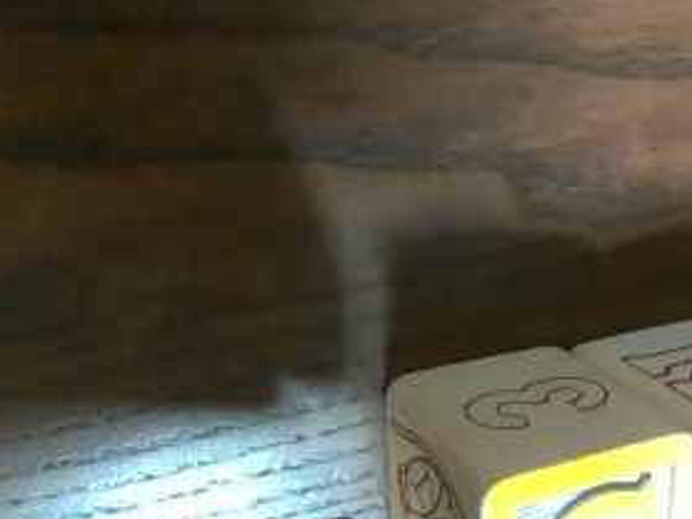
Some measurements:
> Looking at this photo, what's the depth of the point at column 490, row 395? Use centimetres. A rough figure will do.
11 cm
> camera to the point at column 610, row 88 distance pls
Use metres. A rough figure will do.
0.11 m
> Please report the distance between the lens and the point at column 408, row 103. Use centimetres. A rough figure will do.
11 cm
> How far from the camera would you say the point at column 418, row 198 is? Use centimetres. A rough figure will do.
11 cm
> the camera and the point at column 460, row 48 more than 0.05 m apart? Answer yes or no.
yes
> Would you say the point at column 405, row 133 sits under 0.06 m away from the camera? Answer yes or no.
no
